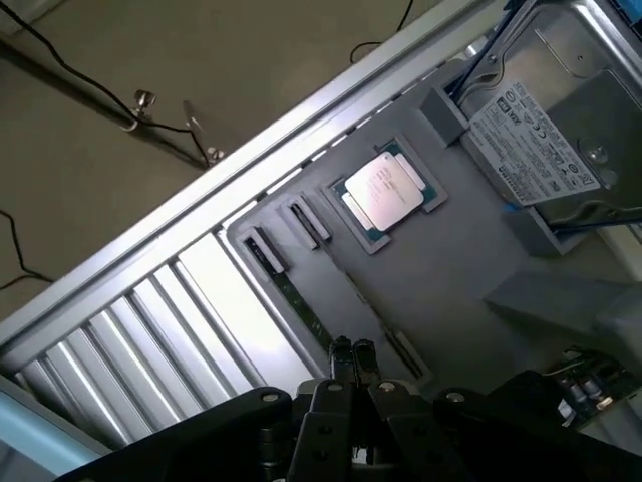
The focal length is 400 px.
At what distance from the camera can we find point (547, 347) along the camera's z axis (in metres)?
0.261

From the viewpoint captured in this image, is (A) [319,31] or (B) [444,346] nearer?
(B) [444,346]

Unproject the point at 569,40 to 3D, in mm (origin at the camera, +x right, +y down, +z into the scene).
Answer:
(88, -73, 138)

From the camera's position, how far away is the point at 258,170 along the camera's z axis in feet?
0.924

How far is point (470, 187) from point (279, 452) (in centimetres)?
22.2

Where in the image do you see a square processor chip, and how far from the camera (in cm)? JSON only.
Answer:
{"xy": [386, 192], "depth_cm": 25.7}

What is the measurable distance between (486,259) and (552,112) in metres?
0.119

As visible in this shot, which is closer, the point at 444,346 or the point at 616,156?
the point at 616,156

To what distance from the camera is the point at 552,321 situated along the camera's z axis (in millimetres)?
179

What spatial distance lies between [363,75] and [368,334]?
181mm

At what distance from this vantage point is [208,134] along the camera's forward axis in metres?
1.114

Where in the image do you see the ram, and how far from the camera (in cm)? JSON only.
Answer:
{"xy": [293, 293], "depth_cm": 26.0}

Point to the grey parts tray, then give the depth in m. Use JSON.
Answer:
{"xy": [451, 272], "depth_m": 0.266}

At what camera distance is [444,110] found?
24.1 cm

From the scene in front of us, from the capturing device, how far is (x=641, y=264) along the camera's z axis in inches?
10.63

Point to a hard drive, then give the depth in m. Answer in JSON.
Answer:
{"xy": [542, 141], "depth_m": 0.186}

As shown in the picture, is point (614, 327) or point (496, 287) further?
point (496, 287)

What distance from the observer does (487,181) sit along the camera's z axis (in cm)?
26.7

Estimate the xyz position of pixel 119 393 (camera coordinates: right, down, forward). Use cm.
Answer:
(-14.3, 10.5, 27.9)

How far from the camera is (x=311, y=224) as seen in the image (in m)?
0.252

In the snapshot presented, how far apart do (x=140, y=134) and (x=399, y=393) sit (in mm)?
484
